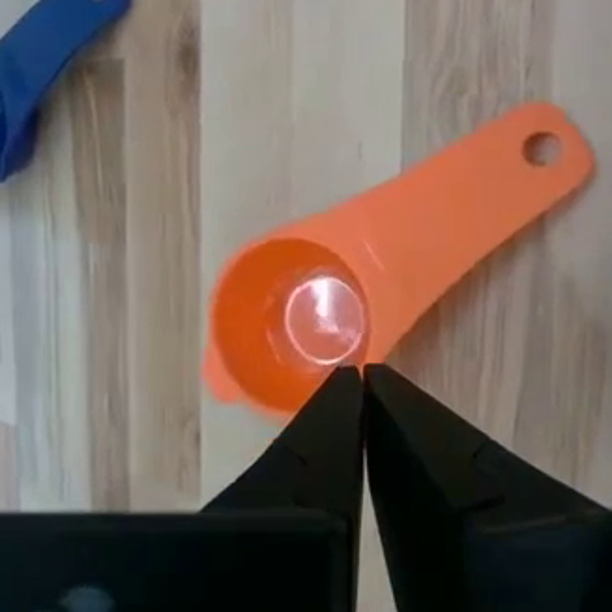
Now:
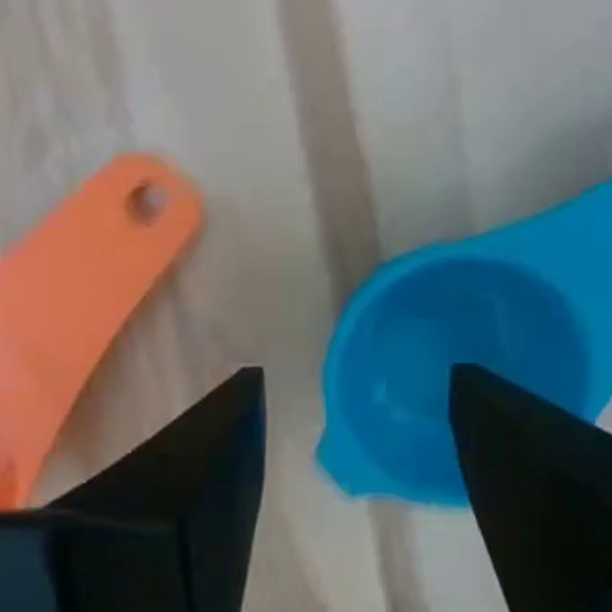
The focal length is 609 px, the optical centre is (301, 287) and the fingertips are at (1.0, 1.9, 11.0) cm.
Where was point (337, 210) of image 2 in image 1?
out of view
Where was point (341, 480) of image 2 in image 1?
out of view
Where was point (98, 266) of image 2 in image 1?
[483, 194]
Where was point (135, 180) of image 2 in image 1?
[537, 126]
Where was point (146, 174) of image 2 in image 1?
[548, 123]
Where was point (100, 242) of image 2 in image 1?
[491, 173]
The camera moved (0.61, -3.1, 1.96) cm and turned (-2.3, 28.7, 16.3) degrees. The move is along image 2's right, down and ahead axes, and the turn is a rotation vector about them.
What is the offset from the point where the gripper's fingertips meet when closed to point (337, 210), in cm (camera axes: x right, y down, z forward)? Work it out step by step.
Match in image 1: out of view, so can't triangulate
Depth ≈ 17.9 cm
Right of the camera = (x - centre x) · depth / focal length = (337 - 301) · 17.9 / 609 = 1.1 cm
Down from the camera = (y - centre y) · depth / focal length = (210 - 287) · 17.9 / 609 = -2.3 cm
Offset = (right, down, depth) - fingertips = (1.1, -2.3, 17.9) - (1.0, 1.9, 11.0) = (0.1, -4.2, 6.9) cm
Between the fingers? no
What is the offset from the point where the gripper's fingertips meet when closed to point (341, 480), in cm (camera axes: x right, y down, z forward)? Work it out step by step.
Match in image 1: out of view, so can't triangulate
Depth ≈ 15.6 cm
Right of the camera = (x - centre x) · depth / focal length = (341 - 301) · 15.6 / 609 = 1.0 cm
Down from the camera = (y - centre y) · depth / focal length = (480 - 287) · 15.6 / 609 = 4.9 cm
Offset = (right, down, depth) - fingertips = (1.0, 4.9, 15.6) - (1.0, 1.9, 11.0) = (0.0, 3.0, 4.6) cm
Between the fingers? no
